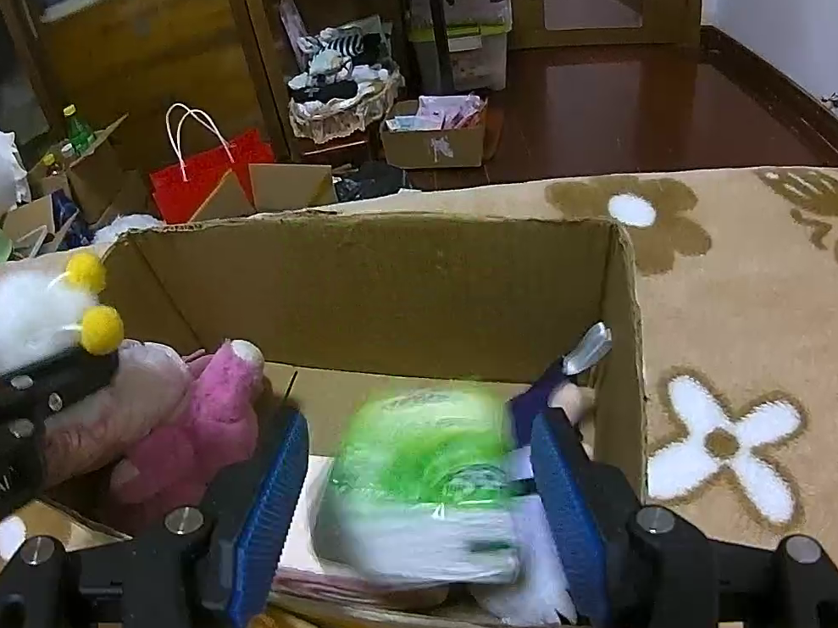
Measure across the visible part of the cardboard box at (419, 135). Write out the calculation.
True span ≈ 23.9 cm
Edge pixels: (380, 133), (484, 140)
Apparent span = √((484 − 380)² + (140 − 133)²) = 104 px
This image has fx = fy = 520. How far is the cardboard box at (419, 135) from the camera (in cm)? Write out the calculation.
Distance from the camera = focal length × true span ÷ apparent span = 520 × 23.9 ÷ 104 = 119.5 cm
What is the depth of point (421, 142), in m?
1.168
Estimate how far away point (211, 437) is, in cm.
21.9
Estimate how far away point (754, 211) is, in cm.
32.6
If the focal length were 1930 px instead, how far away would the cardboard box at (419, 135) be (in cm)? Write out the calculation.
Distance from the camera = focal length × true span ÷ apparent span = 1930 × 23.9 ÷ 104 = 443.5 cm
